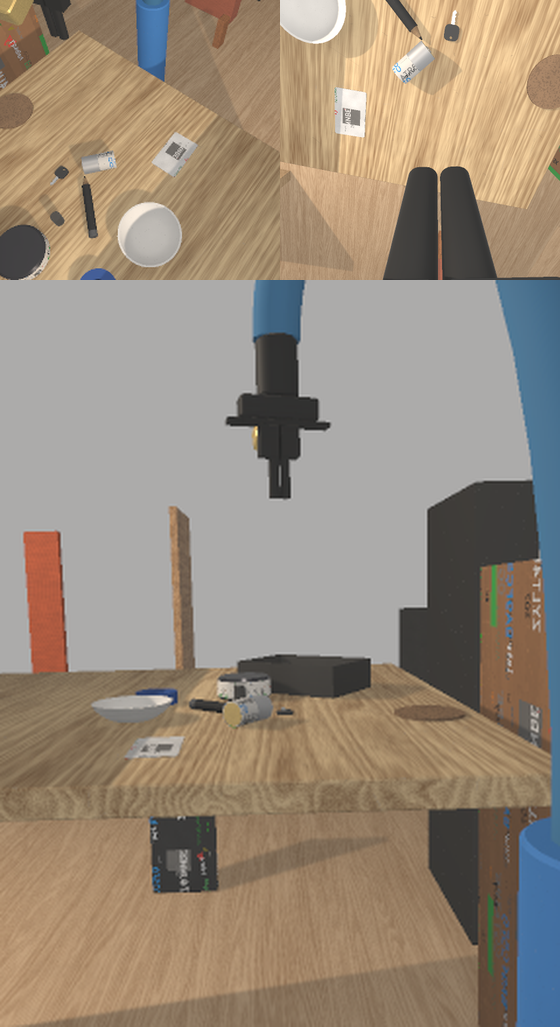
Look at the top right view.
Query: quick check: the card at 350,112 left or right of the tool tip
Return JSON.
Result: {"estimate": "left"}
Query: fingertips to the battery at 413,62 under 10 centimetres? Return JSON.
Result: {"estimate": false}
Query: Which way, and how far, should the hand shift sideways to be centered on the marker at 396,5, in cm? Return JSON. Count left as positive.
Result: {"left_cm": 5.9}
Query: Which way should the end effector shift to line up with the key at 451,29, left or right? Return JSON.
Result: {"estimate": "right"}
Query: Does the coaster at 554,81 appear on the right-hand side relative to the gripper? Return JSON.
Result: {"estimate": true}
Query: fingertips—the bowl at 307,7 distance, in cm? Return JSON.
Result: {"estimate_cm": 35.2}
